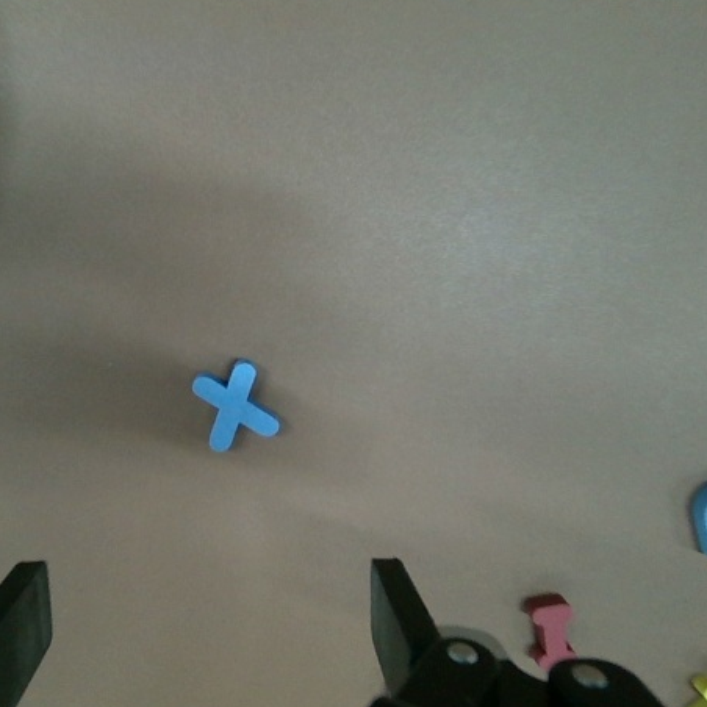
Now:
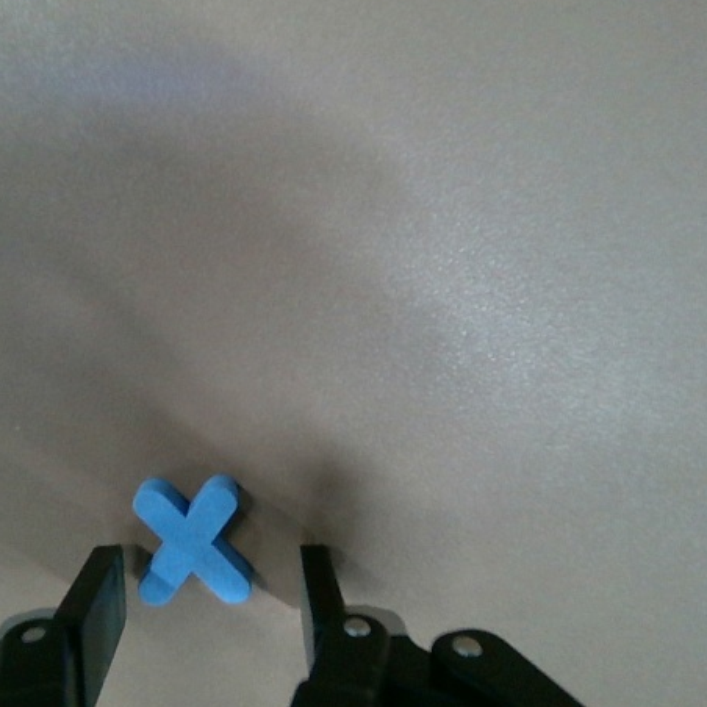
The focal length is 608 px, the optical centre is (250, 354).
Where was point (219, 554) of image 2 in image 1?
[253, 406]
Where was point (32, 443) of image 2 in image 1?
[121, 369]
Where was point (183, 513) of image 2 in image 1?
[225, 386]
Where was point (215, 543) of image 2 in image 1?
[249, 400]
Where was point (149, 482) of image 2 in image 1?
[200, 374]
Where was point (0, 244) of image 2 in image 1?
[72, 253]
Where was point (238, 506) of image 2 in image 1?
[256, 372]
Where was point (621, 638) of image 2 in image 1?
[518, 390]
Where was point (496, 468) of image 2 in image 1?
[405, 303]
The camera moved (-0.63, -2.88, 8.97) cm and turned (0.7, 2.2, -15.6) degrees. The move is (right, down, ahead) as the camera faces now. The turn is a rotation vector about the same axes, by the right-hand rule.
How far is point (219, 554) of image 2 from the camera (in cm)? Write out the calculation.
Same point in image 1: (253, 406)
Lens distortion: small
Corrected for the turn = (253, 406) rotated by (-0.7, -2.2, 15.6) degrees = (215, 409)
Parallax in y = 409 - 554 = -145 px
Pixels from centre = 409 - 354 = 55 px
Depth = (focal length * move down - pixels from centre * move ahead) / parallax = (608 * (-2.88) - 55 * 8.97) / (-145) = (-1751.04 - 493.35) / (-145) = -2244.39 / (-145) = 15.5 cm
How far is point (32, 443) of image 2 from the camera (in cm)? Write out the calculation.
Same point in image 1: (121, 369)
Lens distortion: small
Corrected for the turn = (121, 369) rotated by (-0.7, -2.2, 15.6) degrees = (96, 338)
Parallax in y = 338 - 443 = -105 px
Pixels from centre = 338 - 354 = -16 px
Depth = (focal length * move down - pixels from centre * move ahead) / parallax = (608 * (-2.88) - (-16) * 8.97) / (-105) = (-1751.04 - (-143.52)) / (-105) = -1607.52 / (-105) = 15.3 cm
